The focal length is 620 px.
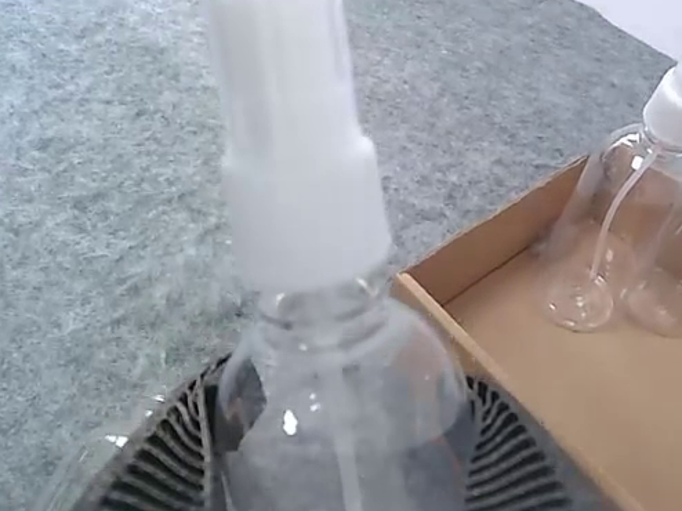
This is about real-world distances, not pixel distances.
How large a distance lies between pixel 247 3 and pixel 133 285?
23.1 centimetres

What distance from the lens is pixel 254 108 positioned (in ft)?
0.304

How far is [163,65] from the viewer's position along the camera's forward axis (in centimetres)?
40.7

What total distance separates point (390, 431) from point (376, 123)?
300mm

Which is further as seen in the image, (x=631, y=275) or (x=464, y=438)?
(x=631, y=275)

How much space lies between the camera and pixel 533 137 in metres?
0.386

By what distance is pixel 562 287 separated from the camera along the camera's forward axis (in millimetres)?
305

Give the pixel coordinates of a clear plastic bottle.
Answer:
[344, 392]

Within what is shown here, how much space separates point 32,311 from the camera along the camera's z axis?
0.930ft

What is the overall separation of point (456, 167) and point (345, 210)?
27.8 cm

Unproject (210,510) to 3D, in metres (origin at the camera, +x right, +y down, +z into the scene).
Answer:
(-0.019, 0.038, 0.095)

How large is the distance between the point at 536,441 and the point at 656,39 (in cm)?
45.4

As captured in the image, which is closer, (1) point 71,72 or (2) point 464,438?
(2) point 464,438

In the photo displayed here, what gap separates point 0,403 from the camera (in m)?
0.256

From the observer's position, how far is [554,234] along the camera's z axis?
31.3 centimetres

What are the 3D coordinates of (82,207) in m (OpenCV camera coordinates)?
(-0.131, -0.024, 0.324)

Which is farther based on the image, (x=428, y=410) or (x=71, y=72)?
(x=71, y=72)

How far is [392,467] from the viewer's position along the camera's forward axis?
0.350 ft
